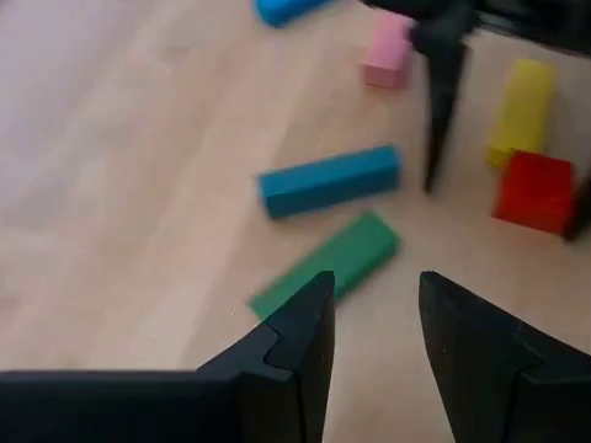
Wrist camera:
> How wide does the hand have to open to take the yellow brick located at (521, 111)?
2.7 centimeters
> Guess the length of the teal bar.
7.1 centimeters
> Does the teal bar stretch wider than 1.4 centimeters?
Yes
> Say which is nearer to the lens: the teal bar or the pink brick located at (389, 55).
The teal bar
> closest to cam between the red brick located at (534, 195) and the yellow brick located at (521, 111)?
The red brick
